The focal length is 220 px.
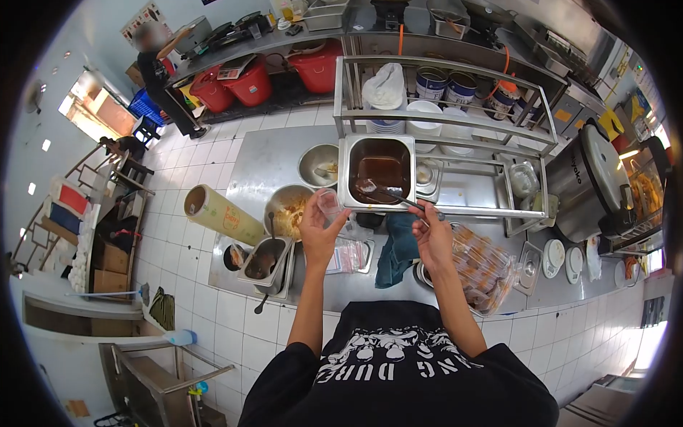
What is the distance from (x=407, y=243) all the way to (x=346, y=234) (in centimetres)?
18.8

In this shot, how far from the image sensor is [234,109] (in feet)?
6.747

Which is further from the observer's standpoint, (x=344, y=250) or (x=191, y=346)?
(x=191, y=346)

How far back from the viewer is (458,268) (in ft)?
1.790

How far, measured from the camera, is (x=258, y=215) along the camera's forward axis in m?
0.767

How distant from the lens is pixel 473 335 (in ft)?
1.091

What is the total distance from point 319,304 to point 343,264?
0.855ft

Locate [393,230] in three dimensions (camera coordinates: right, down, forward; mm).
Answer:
(162, 52, 674)

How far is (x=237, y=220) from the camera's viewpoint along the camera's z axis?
0.596 m

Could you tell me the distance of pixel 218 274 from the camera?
734mm

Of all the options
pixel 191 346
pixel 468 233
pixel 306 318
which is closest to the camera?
pixel 306 318

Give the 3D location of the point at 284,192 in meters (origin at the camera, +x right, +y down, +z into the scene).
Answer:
(-0.195, -0.071, 0.739)

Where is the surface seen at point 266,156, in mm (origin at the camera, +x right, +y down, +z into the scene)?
(-309, -239, 861)

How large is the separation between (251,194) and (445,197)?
0.722 metres

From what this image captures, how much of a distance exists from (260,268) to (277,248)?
0.080 meters

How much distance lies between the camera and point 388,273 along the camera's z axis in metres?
0.625

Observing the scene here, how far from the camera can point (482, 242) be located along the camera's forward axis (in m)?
0.569

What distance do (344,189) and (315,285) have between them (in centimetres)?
21.7

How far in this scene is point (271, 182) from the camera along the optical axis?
2.707ft

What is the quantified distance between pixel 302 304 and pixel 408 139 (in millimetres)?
432

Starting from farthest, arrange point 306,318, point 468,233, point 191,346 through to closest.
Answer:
point 191,346, point 468,233, point 306,318

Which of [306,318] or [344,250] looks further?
[344,250]

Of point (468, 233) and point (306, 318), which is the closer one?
point (306, 318)
